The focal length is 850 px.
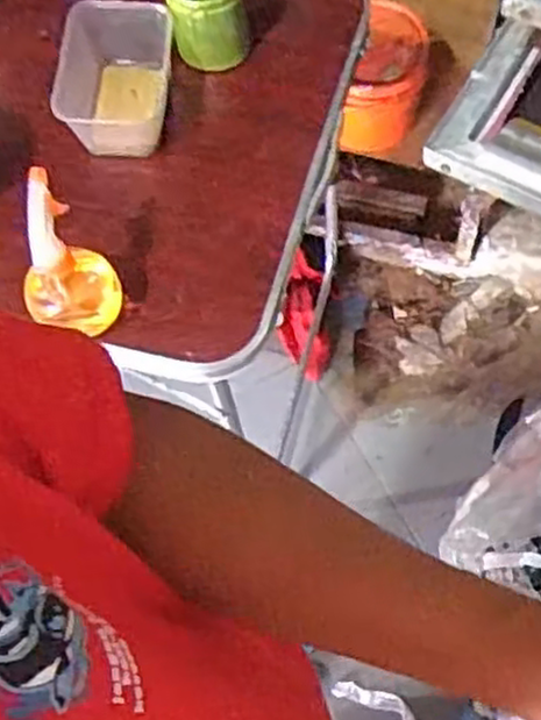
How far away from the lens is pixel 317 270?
5.525 feet

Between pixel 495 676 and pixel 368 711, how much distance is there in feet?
3.606

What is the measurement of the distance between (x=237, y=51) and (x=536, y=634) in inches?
33.98

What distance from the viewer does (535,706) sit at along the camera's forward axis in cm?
32.6

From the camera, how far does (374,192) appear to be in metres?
1.643

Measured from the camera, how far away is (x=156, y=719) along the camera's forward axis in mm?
308

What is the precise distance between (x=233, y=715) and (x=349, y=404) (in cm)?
126.9

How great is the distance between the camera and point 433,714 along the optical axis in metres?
1.321

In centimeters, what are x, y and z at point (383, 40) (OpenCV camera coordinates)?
(21.1, -56.6, 156.5)

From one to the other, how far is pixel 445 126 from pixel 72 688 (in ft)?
2.571

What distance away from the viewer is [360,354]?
5.431 feet

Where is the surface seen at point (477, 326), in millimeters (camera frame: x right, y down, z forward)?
(409, -63, 1630)

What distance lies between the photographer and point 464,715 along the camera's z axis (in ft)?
4.286

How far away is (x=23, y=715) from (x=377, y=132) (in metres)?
1.447

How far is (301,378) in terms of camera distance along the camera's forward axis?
161.3 centimetres

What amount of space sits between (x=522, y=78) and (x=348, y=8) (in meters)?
0.247

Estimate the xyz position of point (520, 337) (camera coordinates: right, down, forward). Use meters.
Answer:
(0.485, -0.040, 1.593)

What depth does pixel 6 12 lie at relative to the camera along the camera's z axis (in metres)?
1.120
